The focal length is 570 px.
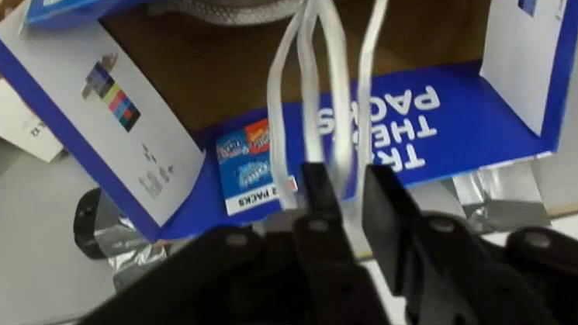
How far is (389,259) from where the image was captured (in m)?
0.15

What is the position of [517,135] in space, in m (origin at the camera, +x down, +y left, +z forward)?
(-0.015, -0.117, 0.304)

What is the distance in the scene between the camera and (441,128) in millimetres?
316

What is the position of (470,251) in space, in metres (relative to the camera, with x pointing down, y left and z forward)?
(0.018, -0.037, 0.121)

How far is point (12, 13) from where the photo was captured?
24.6 centimetres

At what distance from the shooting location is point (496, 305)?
9.8 cm

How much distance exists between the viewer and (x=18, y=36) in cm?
25.0

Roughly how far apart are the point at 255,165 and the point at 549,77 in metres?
0.16

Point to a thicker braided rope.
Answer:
(243, 13)

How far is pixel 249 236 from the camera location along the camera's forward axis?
122 mm

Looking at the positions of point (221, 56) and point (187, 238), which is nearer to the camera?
point (187, 238)

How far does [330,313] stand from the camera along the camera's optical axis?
9.3 cm

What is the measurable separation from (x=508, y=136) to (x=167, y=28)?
266mm

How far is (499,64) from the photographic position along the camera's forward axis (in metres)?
0.32

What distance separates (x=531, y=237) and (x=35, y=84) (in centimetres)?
22.3

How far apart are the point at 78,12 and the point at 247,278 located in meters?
0.17

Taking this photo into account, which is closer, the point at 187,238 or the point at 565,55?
the point at 565,55

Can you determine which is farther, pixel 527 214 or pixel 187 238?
pixel 527 214
